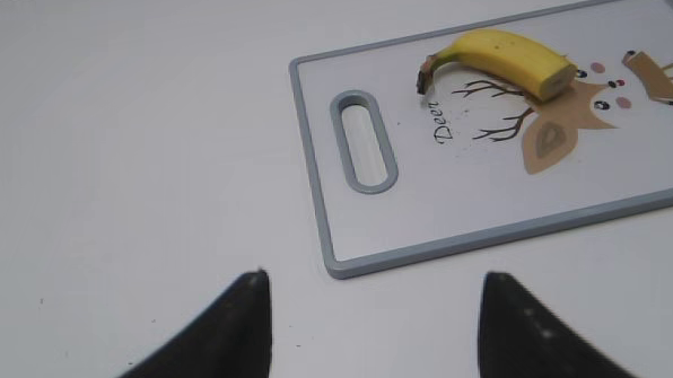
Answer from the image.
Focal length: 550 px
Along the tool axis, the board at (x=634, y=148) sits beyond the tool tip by 29 cm.
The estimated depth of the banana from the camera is 45 cm.
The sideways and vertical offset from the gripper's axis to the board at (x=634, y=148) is 20 cm to the right and 6 cm down.
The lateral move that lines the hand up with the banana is 12 cm to the right.
